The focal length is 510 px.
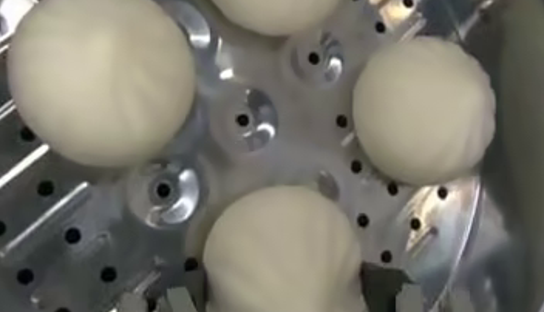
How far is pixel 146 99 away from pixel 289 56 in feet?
0.292

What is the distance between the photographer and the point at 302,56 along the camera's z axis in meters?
0.256

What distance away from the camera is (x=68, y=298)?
0.694ft

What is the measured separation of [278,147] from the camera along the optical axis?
248 millimetres

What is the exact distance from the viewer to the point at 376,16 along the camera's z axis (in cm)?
27.1

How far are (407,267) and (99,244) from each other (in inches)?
5.92

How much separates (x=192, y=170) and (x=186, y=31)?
0.213 feet

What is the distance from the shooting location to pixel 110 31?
182 mm

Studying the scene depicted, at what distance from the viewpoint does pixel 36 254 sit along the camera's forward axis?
209 mm

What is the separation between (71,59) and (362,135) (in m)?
0.136

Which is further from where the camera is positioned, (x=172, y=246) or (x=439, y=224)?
(x=439, y=224)

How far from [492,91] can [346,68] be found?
0.230 feet

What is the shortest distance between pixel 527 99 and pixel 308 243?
0.423 ft

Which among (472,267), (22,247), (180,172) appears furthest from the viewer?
(472,267)

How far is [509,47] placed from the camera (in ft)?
0.839

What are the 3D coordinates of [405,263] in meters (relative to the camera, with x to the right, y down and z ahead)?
(0.068, 0.055, 0.261)

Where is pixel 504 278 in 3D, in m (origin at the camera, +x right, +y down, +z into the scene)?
(0.106, 0.056, 0.233)

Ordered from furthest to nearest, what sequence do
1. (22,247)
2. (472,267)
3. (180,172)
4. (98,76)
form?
(472,267) > (180,172) > (22,247) > (98,76)

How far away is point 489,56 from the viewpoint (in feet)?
0.871

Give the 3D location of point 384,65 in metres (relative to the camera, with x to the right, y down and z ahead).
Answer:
(0.053, -0.042, 0.242)

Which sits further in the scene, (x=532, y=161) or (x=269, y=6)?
(x=532, y=161)

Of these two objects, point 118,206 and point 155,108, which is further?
point 118,206

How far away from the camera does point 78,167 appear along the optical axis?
0.716 ft
